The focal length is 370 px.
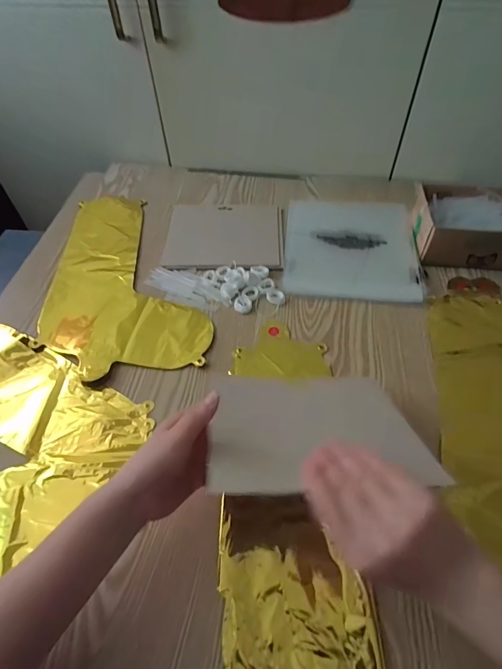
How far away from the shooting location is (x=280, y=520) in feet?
1.28

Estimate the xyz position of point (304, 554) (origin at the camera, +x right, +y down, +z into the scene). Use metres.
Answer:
(0.053, 0.215, 0.361)

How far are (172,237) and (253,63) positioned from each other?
0.34 meters

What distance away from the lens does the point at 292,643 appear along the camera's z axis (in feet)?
1.02

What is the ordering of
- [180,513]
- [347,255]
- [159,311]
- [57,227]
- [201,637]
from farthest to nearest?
[57,227] > [347,255] > [159,311] > [180,513] > [201,637]

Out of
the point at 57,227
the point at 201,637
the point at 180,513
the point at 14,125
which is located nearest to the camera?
the point at 201,637

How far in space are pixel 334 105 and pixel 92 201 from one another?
49.1 centimetres

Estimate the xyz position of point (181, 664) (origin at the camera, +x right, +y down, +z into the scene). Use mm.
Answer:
(-58, 275, 309)

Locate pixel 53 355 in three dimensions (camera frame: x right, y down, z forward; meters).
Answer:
(-0.268, 0.028, 0.503)

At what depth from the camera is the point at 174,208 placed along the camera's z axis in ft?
2.35

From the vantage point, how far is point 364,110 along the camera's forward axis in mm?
675

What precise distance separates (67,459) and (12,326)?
0.24 metres

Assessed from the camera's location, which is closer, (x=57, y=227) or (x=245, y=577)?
(x=245, y=577)

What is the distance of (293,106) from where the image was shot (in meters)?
0.68

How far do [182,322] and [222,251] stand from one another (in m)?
0.16

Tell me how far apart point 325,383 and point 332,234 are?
1.043 feet

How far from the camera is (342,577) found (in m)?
0.34

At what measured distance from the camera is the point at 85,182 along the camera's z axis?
768 millimetres

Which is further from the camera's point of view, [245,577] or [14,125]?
[14,125]

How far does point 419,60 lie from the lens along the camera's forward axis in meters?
0.62

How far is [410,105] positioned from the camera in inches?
26.37

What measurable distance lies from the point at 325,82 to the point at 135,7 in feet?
1.11

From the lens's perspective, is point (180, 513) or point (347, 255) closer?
point (180, 513)
